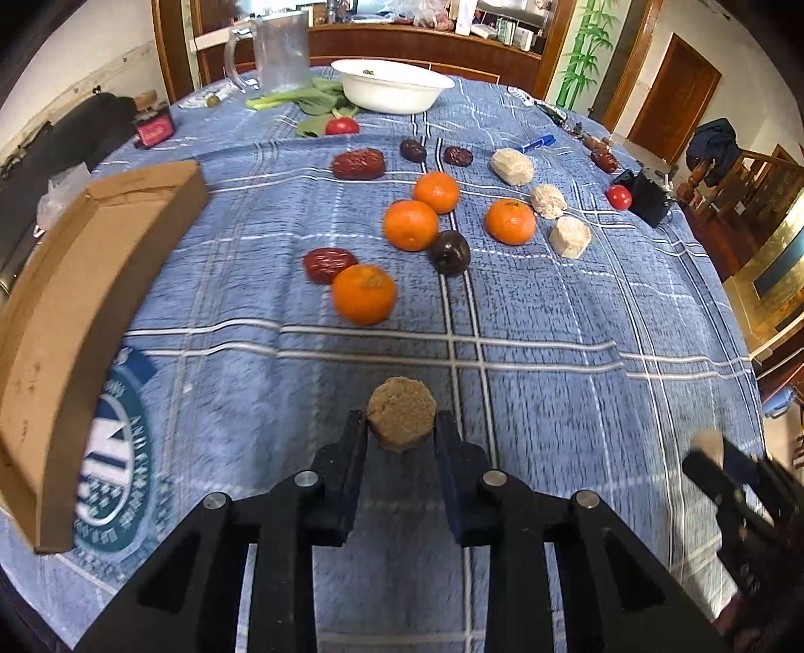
Input: Compared with the wrinkled red date seen at <328, 264>, is the white round bowl seen at <391, 84> farther from the camera or closer to it?
Output: farther
Input: Someone wants to drag the wrinkled red date seen at <328, 264> to the dark round plum. Do they drag it right or left in the picture?
Output: right
Input: Which way in the image, up or down, should the robot move the white round bowl seen at <391, 84> to put it at the dark round plum?
Output: down
